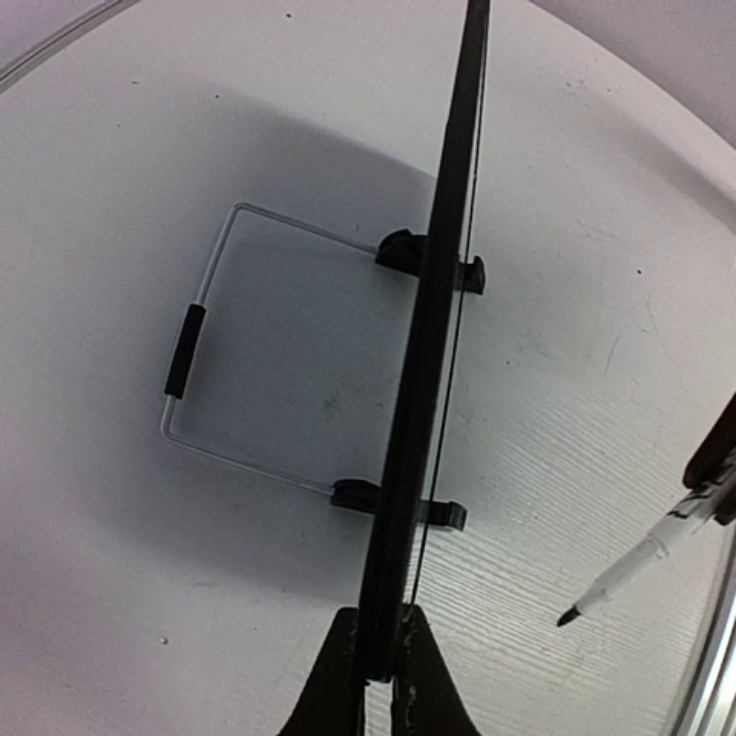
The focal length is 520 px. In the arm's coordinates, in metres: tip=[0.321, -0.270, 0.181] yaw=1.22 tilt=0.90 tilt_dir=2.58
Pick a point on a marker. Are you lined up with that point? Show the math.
Marker: at (681, 522)
Going straight down, the gripper lands at: (302, 595)
Gap right in the image ≈ 0.085 m
Gap up in the image ≈ 0.018 m
Image right, in the arm's axes = (cos(yaw), sin(yaw)) = (cos(1.22), sin(1.22)) = (0.344, 0.939)
Image up, in the arm's axes = (-sin(yaw), cos(yaw)) = (-0.939, 0.344)
Move = gap right * image right + gap up * image up = 0.085 * (0.344, 0.939) + 0.018 * (-0.939, 0.344) = (0.012, 0.086) m
New position = tip + move = (0.321, -0.270) + (0.012, 0.086) = (0.333, -0.184) m
Length of the move = sqrt(0.012^2 + 0.086^2) = 0.087 m
Lined up (within 0.02 m)? 0.087 >= 0.02, so no
